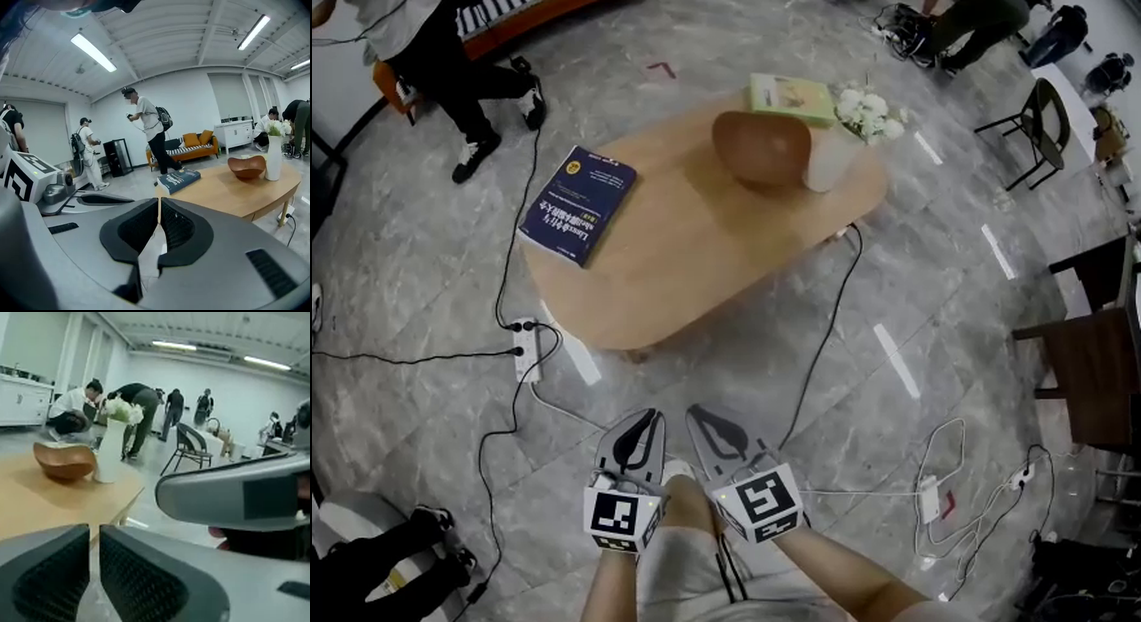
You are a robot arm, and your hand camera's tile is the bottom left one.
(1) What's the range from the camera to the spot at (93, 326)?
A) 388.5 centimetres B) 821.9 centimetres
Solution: A
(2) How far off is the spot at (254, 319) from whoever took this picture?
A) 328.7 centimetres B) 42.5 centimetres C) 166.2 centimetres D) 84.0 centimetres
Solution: A
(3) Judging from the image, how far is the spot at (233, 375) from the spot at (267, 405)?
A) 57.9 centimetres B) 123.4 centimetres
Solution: B
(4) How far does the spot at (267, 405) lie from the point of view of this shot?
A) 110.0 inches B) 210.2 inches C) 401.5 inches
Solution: B
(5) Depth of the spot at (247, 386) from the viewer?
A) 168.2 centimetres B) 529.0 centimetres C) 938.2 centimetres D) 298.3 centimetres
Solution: B
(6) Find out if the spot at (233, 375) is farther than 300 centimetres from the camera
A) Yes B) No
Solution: A
